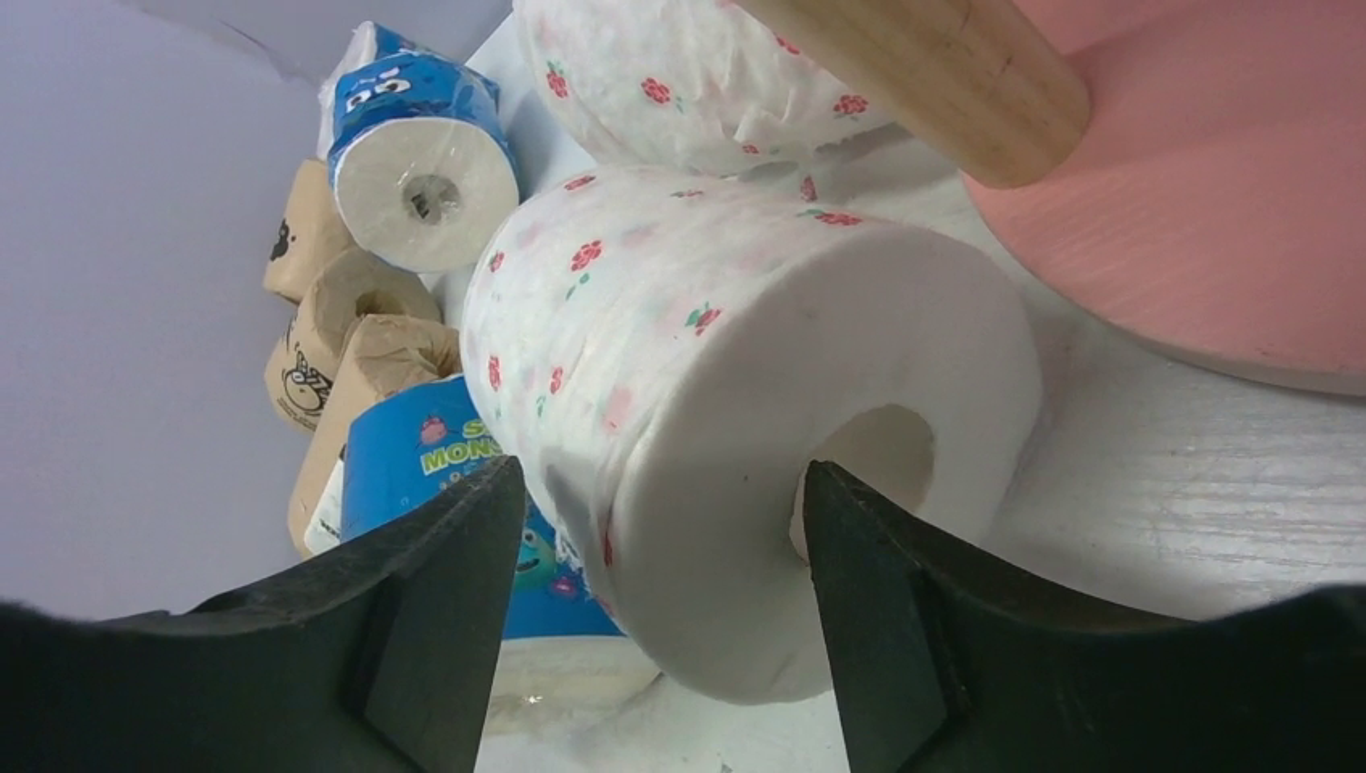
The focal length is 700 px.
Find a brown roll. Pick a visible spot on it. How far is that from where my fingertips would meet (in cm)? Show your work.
Where the fingertips would meet: at (663, 471), depth ≈ 14.9 cm
Brown roll: at (400, 350), depth ≈ 34.6 cm
Ahead = object depth − fingertip depth = 34.6 − 14.9 = 19.7 cm
Right of the fingertips ≈ -13.5 cm
Down from the fingertips ≈ -3.6 cm
Distance = √(ahead² + right² + down²) = √(19.7² + (-13.5)² + (-3.6)²) = 24.2 cm
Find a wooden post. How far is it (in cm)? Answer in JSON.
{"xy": [951, 60], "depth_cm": 12.5}
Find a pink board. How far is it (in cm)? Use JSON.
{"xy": [1192, 226], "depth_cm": 12.9}
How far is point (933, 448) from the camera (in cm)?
14.4
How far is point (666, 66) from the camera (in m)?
0.194
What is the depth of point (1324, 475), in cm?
12.8
